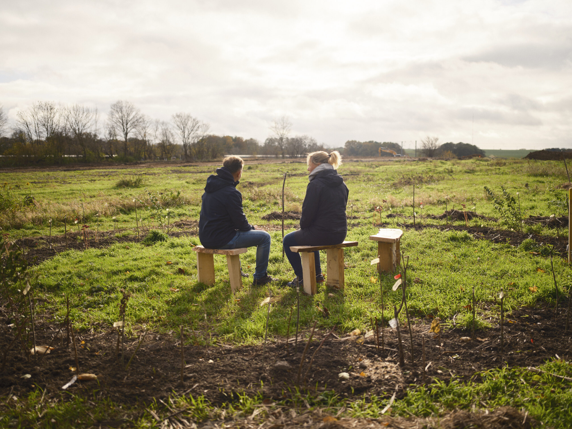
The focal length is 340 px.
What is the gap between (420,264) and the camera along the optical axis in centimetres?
575

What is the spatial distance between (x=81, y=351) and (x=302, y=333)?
2122mm

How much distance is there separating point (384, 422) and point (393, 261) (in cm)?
341

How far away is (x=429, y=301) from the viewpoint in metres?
4.21

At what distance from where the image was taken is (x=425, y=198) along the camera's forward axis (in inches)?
492

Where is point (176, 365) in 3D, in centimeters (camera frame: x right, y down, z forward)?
(-94, 131, 292)

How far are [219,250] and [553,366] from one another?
373cm

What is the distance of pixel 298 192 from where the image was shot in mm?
15742

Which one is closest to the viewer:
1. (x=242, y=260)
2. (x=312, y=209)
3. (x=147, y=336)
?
(x=147, y=336)

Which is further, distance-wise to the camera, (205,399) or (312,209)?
(312,209)

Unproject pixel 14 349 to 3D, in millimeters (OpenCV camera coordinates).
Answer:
(-2505, 1249, 3129)

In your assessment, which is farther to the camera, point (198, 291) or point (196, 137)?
point (196, 137)

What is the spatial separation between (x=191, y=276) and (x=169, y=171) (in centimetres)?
2613

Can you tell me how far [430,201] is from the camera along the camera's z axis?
473 inches

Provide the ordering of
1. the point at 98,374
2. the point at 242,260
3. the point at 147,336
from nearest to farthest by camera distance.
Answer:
the point at 98,374, the point at 147,336, the point at 242,260

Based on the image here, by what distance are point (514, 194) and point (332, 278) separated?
1134cm

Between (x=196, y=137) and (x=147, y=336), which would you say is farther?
(x=196, y=137)

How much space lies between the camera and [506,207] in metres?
10.0

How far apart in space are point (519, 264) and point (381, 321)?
3211 mm

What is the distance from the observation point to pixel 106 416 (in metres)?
2.32

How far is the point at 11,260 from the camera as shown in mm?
2986

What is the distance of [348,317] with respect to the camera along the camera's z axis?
3883mm

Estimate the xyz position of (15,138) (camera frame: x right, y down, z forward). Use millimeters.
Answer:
(-38225, -10730, 47938)
